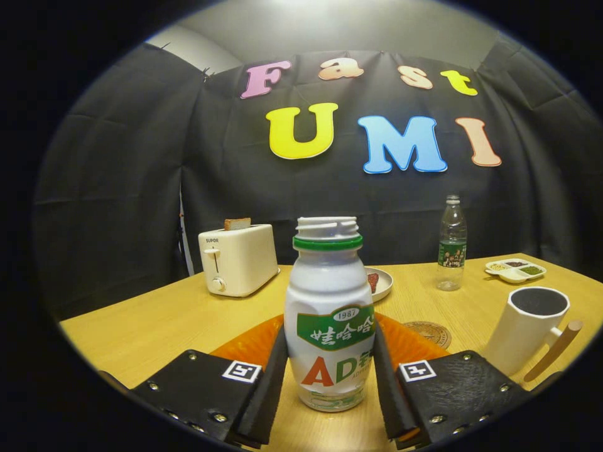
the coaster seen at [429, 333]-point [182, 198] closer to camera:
coaster seen at [429, 333]
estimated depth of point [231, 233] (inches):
16.5
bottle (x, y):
[329, 314]
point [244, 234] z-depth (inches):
17.3
